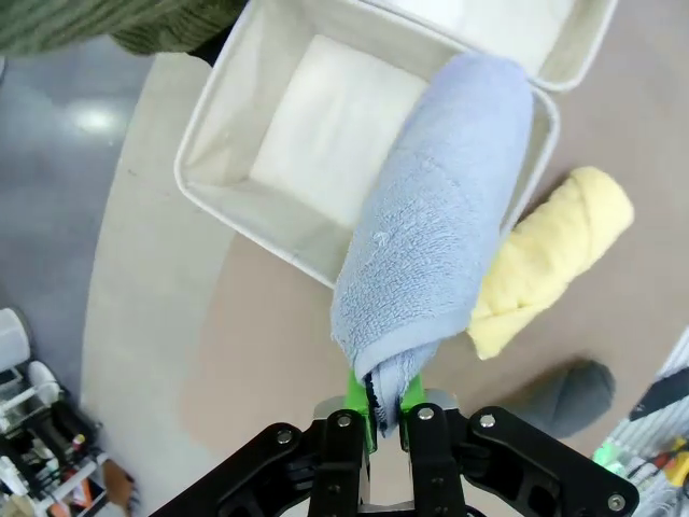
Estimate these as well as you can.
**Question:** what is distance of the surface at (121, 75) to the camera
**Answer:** 1.43 m

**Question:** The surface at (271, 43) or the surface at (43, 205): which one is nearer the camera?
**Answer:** the surface at (271, 43)

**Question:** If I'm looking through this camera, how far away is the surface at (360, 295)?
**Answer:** 0.13 m

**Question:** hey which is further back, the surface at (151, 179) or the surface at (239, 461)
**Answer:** the surface at (151, 179)

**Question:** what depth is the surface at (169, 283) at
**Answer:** 1.57 m

